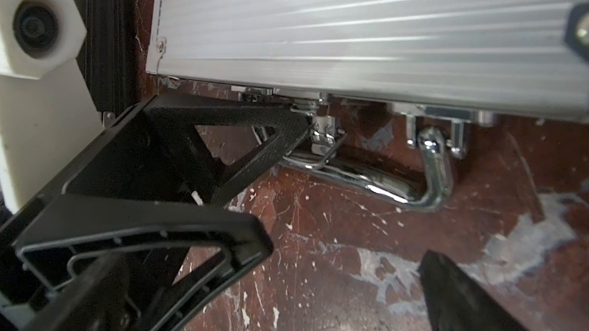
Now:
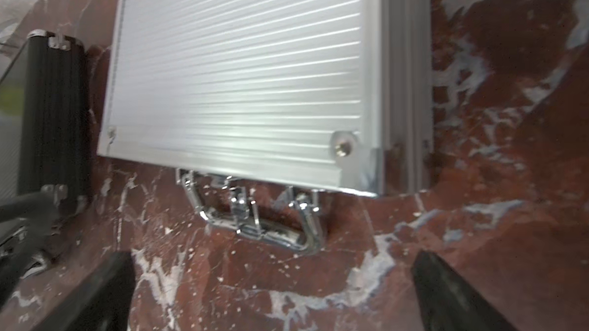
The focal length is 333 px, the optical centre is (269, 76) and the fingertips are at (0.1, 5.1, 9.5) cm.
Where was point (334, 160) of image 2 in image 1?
[577, 54]
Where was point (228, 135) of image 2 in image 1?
[332, 34]
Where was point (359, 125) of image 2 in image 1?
out of view
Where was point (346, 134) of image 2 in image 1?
out of view
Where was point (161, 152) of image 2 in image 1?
[231, 64]
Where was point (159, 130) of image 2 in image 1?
[226, 39]
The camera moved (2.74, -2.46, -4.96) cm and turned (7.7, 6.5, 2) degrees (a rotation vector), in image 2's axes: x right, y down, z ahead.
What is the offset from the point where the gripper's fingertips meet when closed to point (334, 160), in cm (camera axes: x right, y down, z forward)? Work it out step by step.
Match in image 1: (577, 54)
Lens distortion: small
With the camera's turn undone = (577, 54) rotated by (-7.7, -6.5, -2) degrees = (513, 90)
Shift in x = 513 − 334 = 179 px
Pixels from centre = 513 − 269 = 244 px
Depth = (focal length × move right − pixels from centre × move ahead) / shift = (333 × 2.74 − 244 × (-4.96)) / 179 = (912.42 − (-1210.24)) / 179 = 2122.66 / 179 = 11.9 cm
Right of the camera ≈ 2.3 cm
Down from the camera ≈ 2.8 cm
Offset = (right, down, depth) − fingertips = (2.3, 2.8, 11.9) − (0.1, 5.1, 9.5) = (2.2, -2.3, 2.4) cm
Is that point where the fingertips would close? no
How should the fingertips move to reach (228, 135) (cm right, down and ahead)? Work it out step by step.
Match in image 1: (332, 34)
Lens distortion: small
With the camera's turn undone = (332, 34) rotated by (-7.7, -6.5, -2) degrees = (292, 78)
Shift in x = 292 − 228 = 64 px
Pixels from centre = 292 − 269 = 23 px
Depth = (focal length × move right − pixels from centre × move ahead) / shift = (333 × 2.74 − 23 × (-4.96)) / 64 = (912.42 − (-114.08)) / 64 = 1026.5 / 64 = 16.0 cm
Right of the camera ≈ -2.0 cm
Down from the camera ≈ 2.7 cm
Offset = (right, down, depth) − fingertips = (-2.0, 2.7, 16.0) − (0.1, 5.1, 9.5) = (-2.1, -2.4, 6.5) cm
Is that point where the fingertips would close? no
